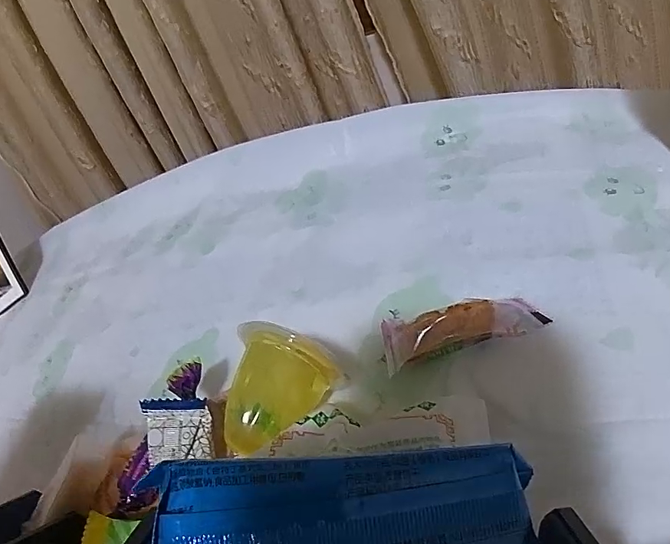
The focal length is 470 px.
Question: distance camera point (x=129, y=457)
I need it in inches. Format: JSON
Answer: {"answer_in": 7.0}

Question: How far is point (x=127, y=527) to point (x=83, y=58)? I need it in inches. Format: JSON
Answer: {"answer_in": 39.8}

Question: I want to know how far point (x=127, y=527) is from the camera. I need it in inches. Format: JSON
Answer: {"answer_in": 5.8}

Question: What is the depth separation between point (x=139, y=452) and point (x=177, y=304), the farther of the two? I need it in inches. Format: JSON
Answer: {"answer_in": 5.2}

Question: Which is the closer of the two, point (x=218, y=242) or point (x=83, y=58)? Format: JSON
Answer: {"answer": "point (x=218, y=242)"}

